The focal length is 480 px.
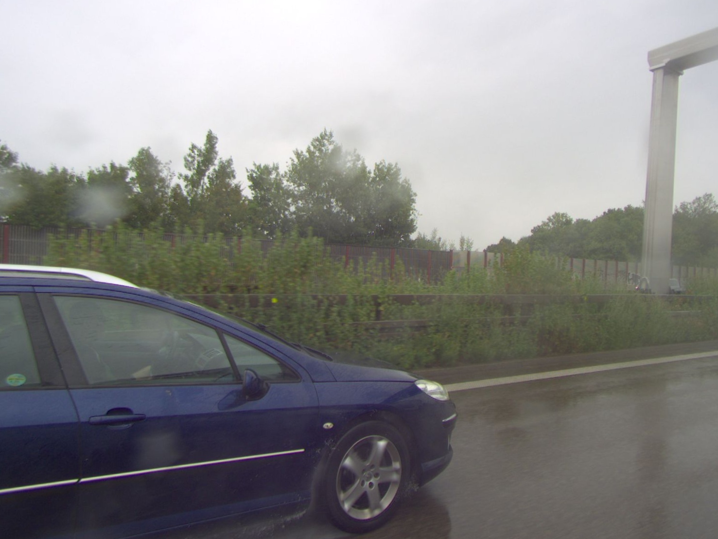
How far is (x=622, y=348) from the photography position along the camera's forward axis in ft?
34.8

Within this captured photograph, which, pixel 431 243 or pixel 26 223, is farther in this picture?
pixel 431 243

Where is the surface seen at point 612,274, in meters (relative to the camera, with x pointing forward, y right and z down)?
(13.36, 6.78, 0.12)

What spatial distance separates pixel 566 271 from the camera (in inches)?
448

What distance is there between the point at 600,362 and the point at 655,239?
27.7ft

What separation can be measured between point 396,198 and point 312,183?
7.15 metres

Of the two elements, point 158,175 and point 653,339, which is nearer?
point 653,339

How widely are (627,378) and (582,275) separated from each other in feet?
9.82

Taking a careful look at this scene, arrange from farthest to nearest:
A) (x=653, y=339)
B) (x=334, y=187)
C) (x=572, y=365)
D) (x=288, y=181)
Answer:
1. (x=288, y=181)
2. (x=334, y=187)
3. (x=653, y=339)
4. (x=572, y=365)

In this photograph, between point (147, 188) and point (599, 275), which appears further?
point (147, 188)

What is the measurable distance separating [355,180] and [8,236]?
2068 cm

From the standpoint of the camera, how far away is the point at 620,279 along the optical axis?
520 inches

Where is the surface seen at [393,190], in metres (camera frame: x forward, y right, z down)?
(36.14, 2.52, -5.68)

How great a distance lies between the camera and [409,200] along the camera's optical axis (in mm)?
38522

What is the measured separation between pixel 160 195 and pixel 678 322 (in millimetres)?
25244

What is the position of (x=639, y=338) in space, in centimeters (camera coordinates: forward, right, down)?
(1170, 658, 156)

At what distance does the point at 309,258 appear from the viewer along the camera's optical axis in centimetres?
737

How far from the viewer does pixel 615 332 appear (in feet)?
36.1

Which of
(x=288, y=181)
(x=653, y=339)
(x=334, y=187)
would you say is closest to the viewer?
(x=653, y=339)

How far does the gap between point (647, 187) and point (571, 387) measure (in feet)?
27.9

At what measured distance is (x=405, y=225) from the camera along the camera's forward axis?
3979 cm

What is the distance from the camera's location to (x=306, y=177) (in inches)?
1269

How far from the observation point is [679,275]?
60.4 feet
